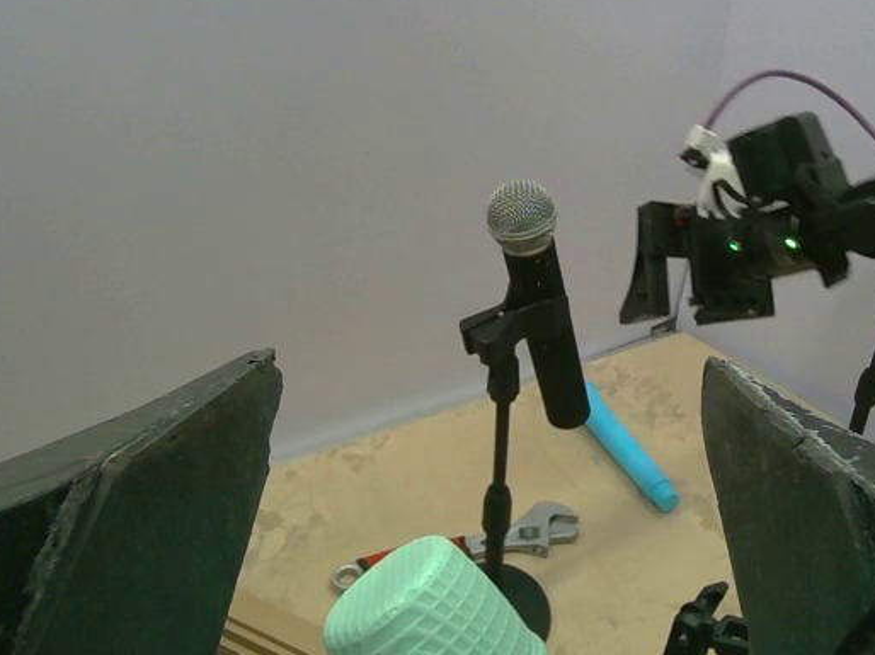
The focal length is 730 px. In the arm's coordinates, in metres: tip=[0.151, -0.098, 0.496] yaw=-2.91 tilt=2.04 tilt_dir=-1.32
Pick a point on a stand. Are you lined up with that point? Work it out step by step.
Stand: pixel (491, 330)
Where the gripper would land, going straight down: (482, 578)
Error right in the picture ~ -0.008 m
Error up in the picture ~ 0.349 m
Picture right, in the arm's axes = (cos(yaw), sin(yaw)) = (cos(-2.91), sin(-2.91)) = (-0.973, -0.230)
Picture up, in the arm's axes = (-sin(yaw), cos(yaw)) = (0.230, -0.973)
Move = error right * picture right + error up * picture up = -0.008 * (-0.973, -0.230) + 0.349 * (0.230, -0.973) = (0.088, -0.338) m
Goal = tip + move = (0.151, -0.098) + (0.088, -0.338) = (0.239, -0.436) m
Distance to move = sqrt(0.088**2 + (-0.338)**2) = 0.349 m
Lined up (within 0.02 m)? 0.349 >= 0.02, so no
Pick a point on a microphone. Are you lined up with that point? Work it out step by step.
Microphone: pixel (521, 216)
Where the gripper would land, going straight down: (482, 578)
Error right in the picture ~ 0.010 m
Error up in the picture ~ 0.356 m
Picture right, in the arm's axes = (cos(yaw), sin(yaw)) = (cos(-2.91), sin(-2.91)) = (-0.973, -0.230)
Picture up, in the arm's axes = (-sin(yaw), cos(yaw)) = (0.230, -0.973)
Move = error right * picture right + error up * picture up = 0.010 * (-0.973, -0.230) + 0.356 * (0.230, -0.973) = (0.072, -0.349) m
Goal = tip + move = (0.151, -0.098) + (0.072, -0.349) = (0.223, -0.447) m
Distance to move = sqrt(0.072**2 + (-0.349)**2) = 0.356 m
Lined up (within 0.02 m)? 0.356 >= 0.02, so no
